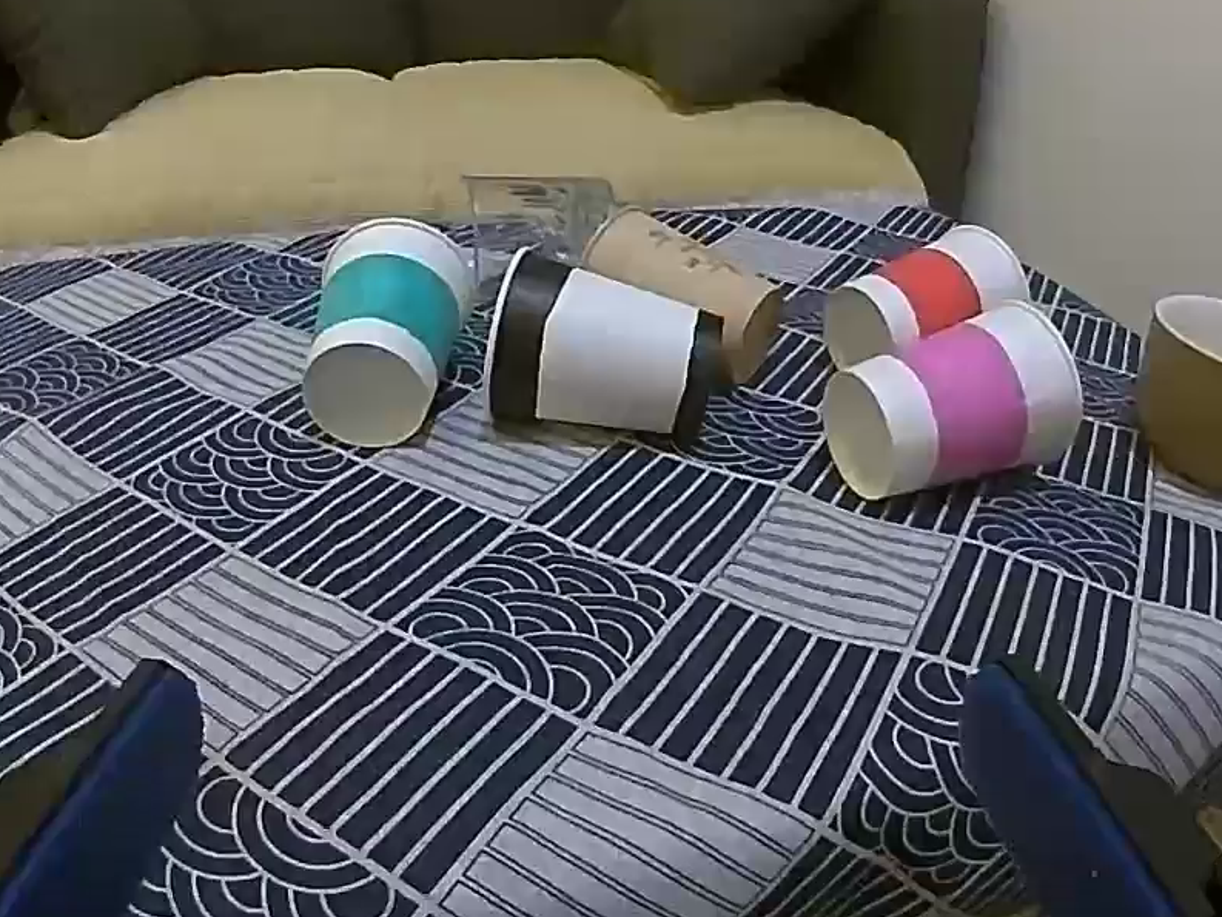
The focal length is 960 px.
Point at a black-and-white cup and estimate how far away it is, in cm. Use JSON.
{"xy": [603, 349], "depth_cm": 38.3}
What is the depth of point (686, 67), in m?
1.076
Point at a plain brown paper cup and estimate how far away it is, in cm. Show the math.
Pixel: (695, 282)
Opposite edges: (609, 219), (768, 344)
Apparent size = sqrt((768 - 609)^2 + (344 - 219)^2) = 202 px
Real size: about 9.7 cm
Depth = focal length * real size / apparent size = 960 * 9.7 / 202 = 46.1 cm
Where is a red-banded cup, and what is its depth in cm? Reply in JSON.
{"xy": [926, 295], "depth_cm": 43.3}
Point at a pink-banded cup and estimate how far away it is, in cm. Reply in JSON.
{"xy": [954, 398], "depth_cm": 34.7}
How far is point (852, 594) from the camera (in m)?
0.318
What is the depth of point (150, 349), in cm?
47.0
